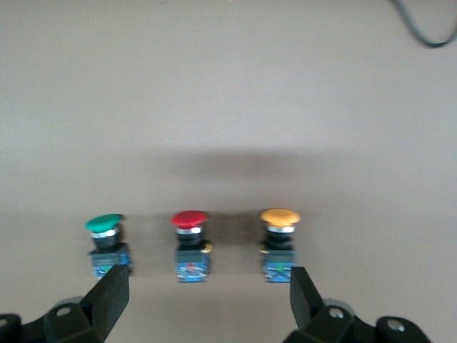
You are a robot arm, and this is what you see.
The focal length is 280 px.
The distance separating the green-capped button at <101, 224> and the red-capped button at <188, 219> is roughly 9.9 centimeters.
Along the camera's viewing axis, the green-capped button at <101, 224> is 31.2 centimeters out.
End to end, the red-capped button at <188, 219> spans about 3.9 centimeters.
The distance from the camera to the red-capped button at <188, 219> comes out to 31.3 centimeters.
